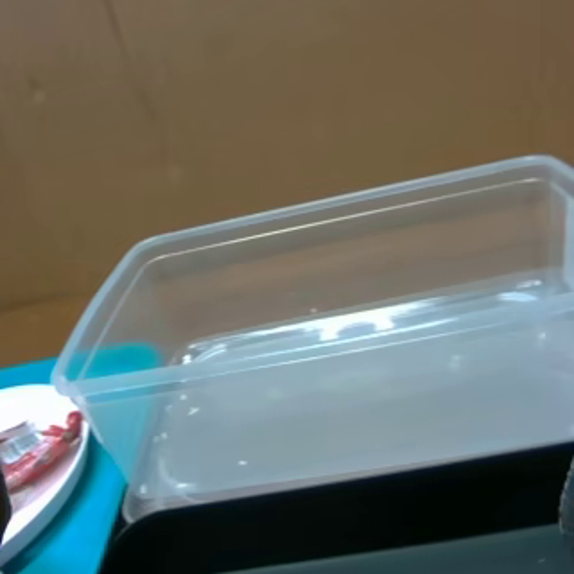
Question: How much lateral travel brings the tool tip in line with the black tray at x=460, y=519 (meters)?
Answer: right by 0.084 m

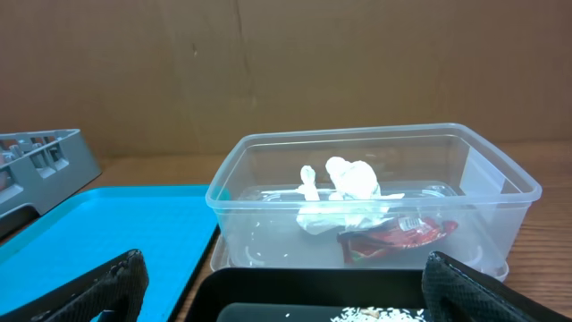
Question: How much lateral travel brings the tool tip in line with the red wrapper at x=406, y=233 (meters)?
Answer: right by 0.117 m

